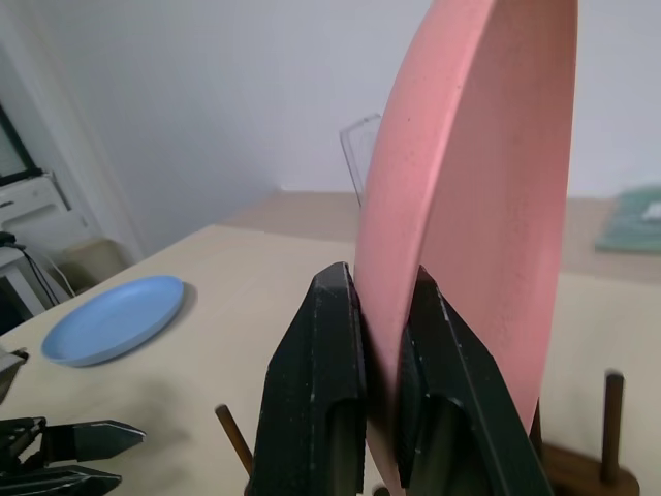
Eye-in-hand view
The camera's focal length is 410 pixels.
Which has more distance from the camera: point 540,250 or point 427,300? point 540,250
Under 23 centimetres from the camera, point 158,335? no
Say the depth of point 612,432. Report lengths in cm. Digits only. 20.8
Let me know the depth of point 422,288. Report lengths in cm. Digits only. 7.1
